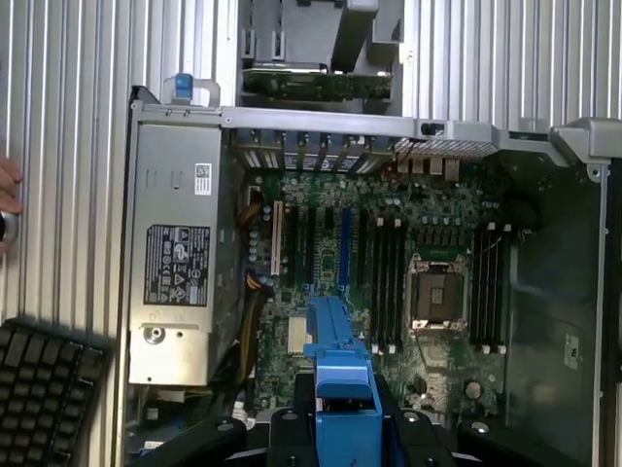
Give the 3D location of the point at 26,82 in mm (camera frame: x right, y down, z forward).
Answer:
(-347, -190, 462)

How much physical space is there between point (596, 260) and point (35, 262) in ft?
1.98

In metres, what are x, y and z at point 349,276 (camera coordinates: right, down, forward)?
(0.047, 0.047, 0.462)

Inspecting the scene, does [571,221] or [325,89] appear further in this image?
[325,89]

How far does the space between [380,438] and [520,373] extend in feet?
1.36

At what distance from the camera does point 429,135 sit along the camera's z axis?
0.32 m

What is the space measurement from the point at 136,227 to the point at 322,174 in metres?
0.23

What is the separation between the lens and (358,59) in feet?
1.56

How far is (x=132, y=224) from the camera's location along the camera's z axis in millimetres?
304

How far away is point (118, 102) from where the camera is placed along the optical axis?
0.47 metres

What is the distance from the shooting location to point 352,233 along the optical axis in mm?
463

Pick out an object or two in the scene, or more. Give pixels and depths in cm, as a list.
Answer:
- keyboard (43, 389): 42.9 cm
- disk (341, 380): 12.4 cm
- motherboard (389, 264): 46.5 cm

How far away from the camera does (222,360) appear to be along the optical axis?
385 millimetres

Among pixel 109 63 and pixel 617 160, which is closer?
pixel 617 160

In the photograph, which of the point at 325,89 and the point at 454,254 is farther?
the point at 454,254

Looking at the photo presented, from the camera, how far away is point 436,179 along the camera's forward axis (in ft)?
1.53

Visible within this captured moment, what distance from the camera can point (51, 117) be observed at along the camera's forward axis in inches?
18.17

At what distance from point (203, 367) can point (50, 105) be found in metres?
0.38
